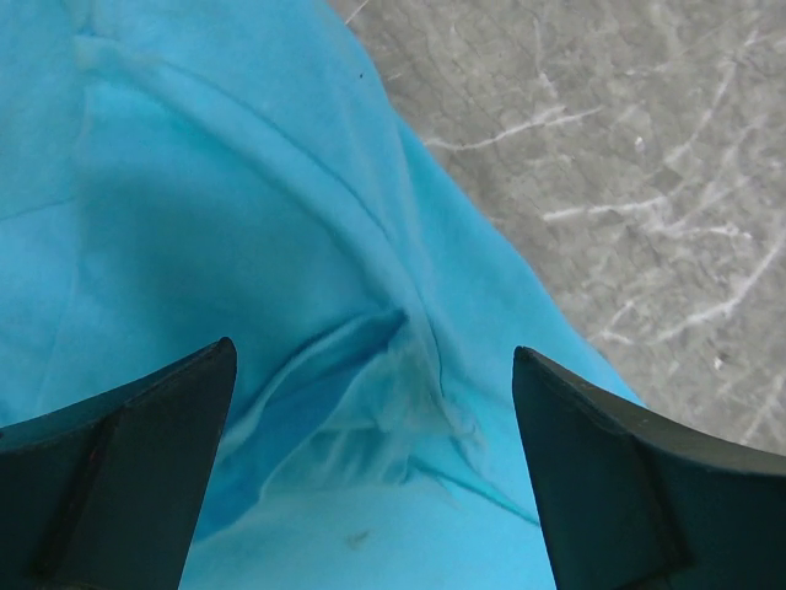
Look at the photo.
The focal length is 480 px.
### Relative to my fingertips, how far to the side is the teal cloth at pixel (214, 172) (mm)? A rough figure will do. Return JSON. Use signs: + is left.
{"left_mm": 52}

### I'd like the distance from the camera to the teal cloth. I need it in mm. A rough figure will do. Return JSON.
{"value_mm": 154}

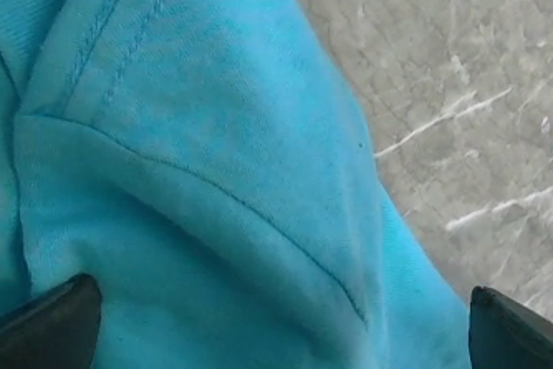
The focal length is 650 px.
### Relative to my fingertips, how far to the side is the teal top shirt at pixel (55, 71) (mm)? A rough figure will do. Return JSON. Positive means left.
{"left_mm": 40}

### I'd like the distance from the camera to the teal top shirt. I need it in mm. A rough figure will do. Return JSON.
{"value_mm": 118}

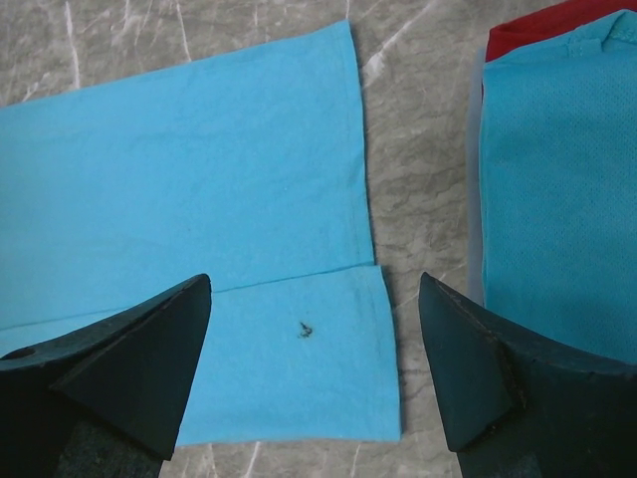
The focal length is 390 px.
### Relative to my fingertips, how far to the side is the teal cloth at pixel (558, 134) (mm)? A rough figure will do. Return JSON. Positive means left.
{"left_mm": -114}

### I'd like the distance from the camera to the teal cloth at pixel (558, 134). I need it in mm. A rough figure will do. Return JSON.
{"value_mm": 182}

